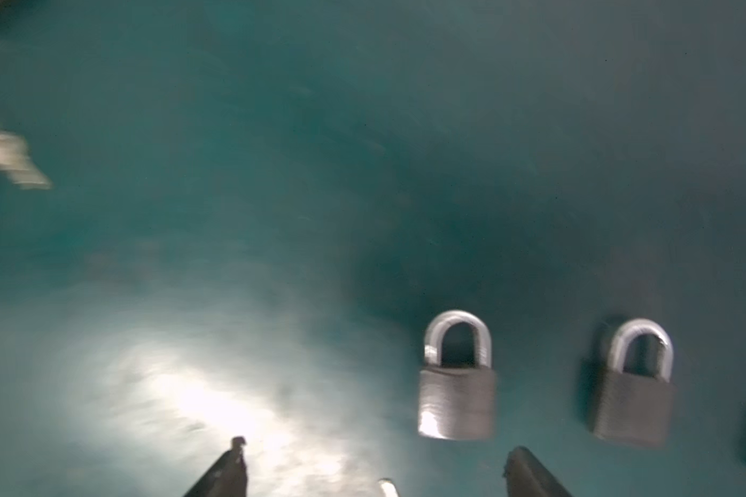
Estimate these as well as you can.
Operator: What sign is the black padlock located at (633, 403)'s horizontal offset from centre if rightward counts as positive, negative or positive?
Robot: Positive.
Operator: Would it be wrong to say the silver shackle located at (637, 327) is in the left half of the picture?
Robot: Yes.
